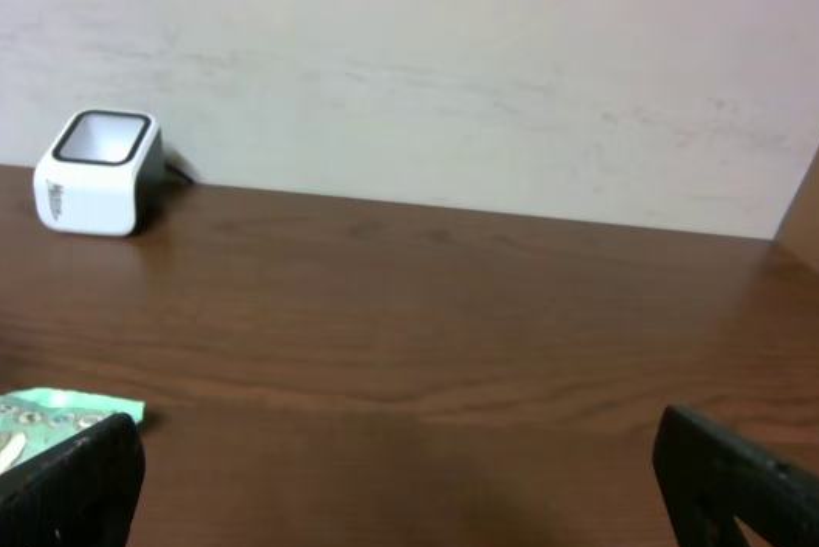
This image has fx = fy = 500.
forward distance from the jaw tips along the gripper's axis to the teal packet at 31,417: 135 millimeters
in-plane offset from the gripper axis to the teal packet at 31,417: 190 millimeters left; 106 millimeters down
